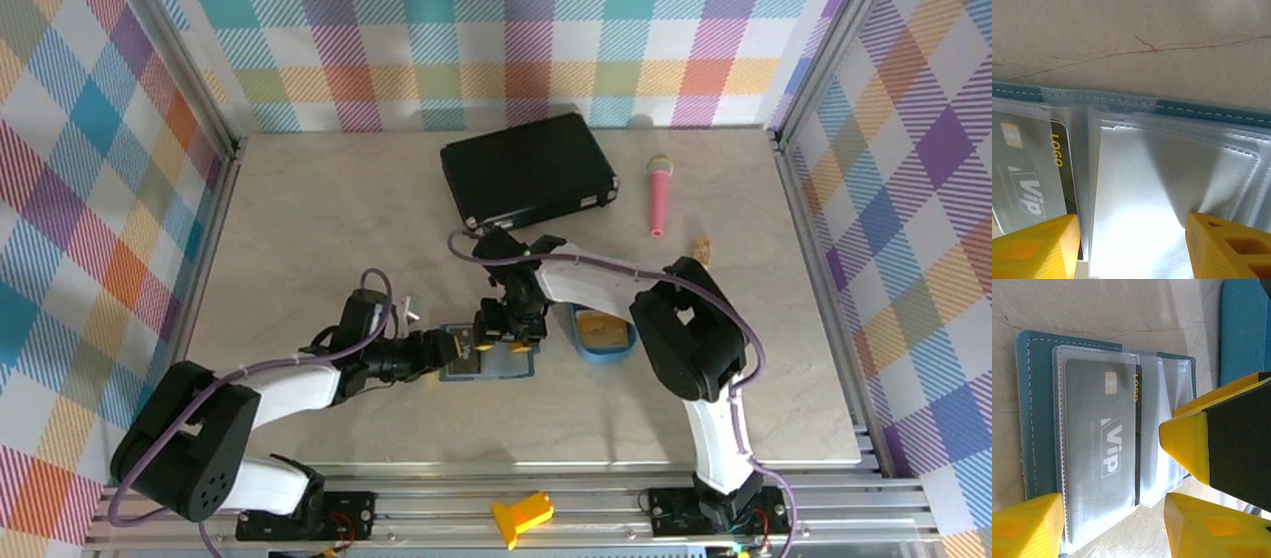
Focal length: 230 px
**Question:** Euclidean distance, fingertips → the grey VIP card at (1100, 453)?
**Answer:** 2.8 centimetres.

